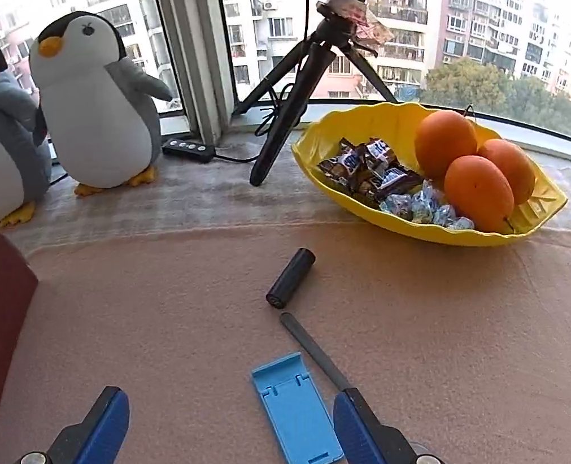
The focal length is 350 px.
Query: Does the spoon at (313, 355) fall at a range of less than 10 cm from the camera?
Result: no
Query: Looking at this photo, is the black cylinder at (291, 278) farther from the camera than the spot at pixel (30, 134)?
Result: no
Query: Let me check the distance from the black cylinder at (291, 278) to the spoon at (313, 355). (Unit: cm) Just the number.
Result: 6.1
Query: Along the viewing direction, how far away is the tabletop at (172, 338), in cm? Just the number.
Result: 24.0
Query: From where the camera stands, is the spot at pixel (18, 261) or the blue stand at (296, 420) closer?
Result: blue stand at (296, 420)
